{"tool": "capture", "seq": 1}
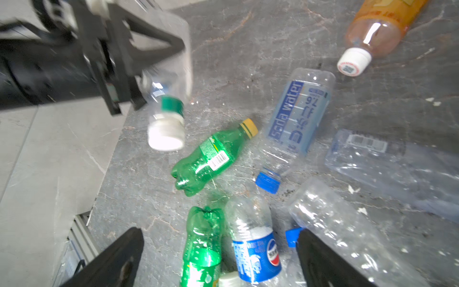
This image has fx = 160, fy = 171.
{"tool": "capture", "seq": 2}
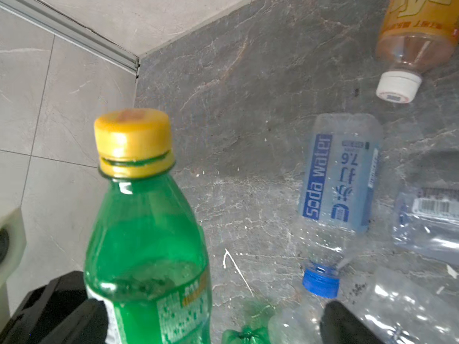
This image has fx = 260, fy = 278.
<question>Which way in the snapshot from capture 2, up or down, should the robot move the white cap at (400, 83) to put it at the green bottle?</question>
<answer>down</answer>
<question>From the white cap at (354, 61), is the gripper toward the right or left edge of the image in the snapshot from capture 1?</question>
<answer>left</answer>
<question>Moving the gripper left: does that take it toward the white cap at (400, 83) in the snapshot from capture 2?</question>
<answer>no</answer>
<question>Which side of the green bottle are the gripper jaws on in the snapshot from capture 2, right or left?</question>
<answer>right</answer>
